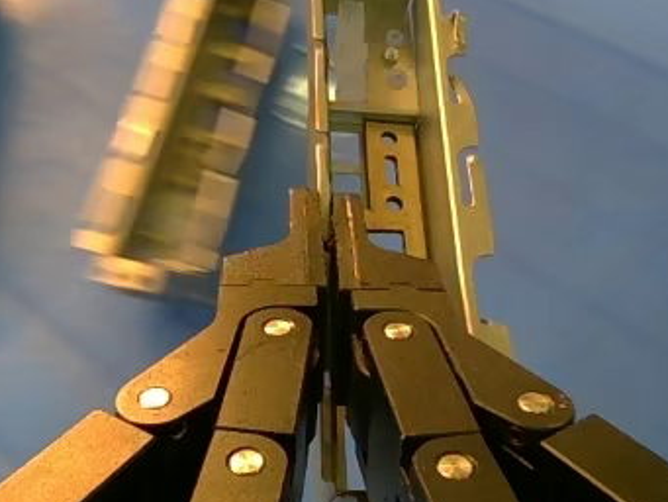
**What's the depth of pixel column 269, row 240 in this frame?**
24.7 cm

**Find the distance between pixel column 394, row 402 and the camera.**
10.1 cm

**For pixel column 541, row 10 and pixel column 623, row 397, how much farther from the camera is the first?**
7.3 cm

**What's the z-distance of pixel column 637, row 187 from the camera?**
25.6 cm

